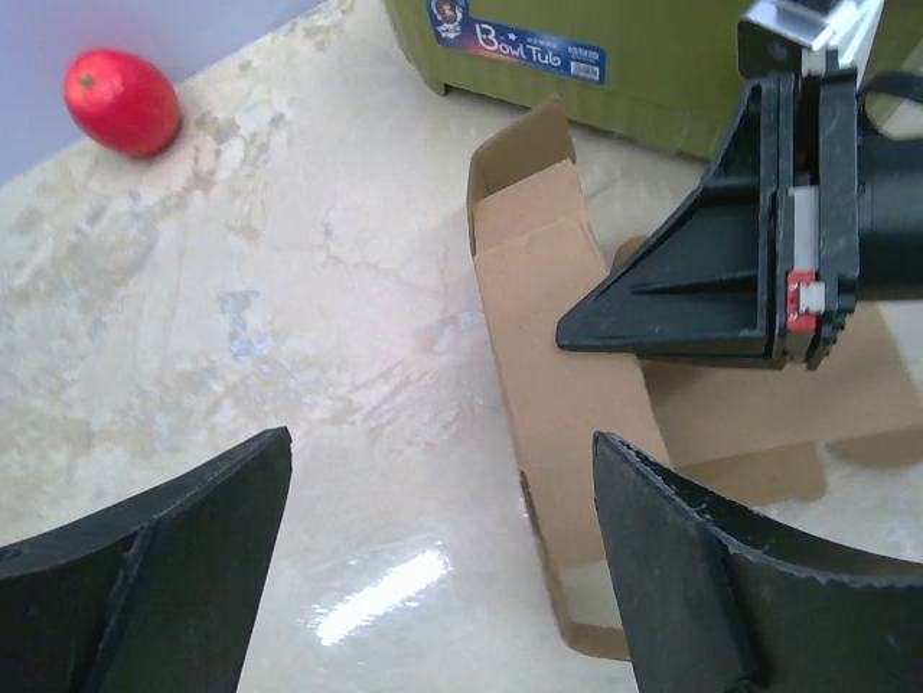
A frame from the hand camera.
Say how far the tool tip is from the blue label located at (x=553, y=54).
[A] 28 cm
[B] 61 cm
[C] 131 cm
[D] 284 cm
A
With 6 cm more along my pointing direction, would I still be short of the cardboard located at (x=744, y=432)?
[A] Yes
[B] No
A
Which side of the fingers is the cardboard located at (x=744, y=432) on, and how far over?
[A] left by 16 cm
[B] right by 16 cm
B
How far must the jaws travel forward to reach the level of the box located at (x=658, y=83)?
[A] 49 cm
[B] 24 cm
B
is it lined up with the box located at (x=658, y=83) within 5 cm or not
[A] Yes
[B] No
B
